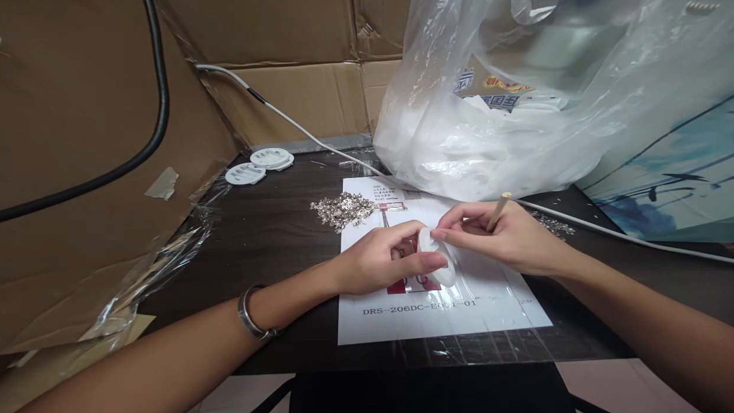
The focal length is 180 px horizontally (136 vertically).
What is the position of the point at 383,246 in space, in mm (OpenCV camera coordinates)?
(16, 50, 172)

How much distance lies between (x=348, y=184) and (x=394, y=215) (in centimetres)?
11.6

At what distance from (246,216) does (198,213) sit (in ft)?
0.28

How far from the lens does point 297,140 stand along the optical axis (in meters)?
0.39

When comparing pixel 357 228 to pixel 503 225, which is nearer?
pixel 503 225

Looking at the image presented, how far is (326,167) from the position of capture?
14.67 inches

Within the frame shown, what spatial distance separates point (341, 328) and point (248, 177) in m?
0.35

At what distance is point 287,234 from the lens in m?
0.27

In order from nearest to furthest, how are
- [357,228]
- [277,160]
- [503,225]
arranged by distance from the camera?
[503,225] → [357,228] → [277,160]

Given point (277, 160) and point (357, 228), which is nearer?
point (357, 228)

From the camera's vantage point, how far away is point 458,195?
261mm

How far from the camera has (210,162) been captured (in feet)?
1.15

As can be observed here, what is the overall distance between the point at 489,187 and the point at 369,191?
0.591 ft

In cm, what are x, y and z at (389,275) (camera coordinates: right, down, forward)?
(1.8, 7.1, 14.2)

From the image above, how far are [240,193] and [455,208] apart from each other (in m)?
0.36

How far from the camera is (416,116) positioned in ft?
0.69

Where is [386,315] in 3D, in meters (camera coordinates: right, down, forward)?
(0.021, 0.150, 0.192)

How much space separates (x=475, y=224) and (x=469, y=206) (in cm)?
3.9

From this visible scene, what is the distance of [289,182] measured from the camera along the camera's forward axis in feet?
1.17

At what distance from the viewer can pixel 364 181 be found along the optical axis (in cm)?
33.6

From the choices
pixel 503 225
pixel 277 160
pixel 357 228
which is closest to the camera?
pixel 503 225

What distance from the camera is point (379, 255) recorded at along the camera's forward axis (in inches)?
6.54
